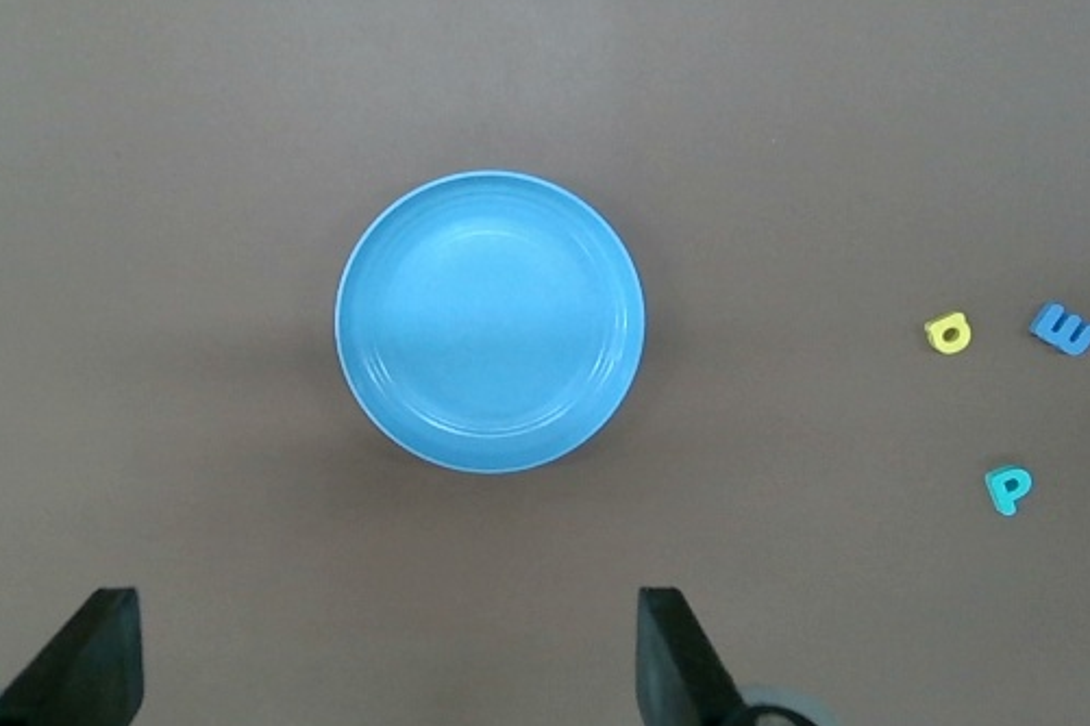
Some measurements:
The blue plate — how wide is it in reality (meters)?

~0.196 m

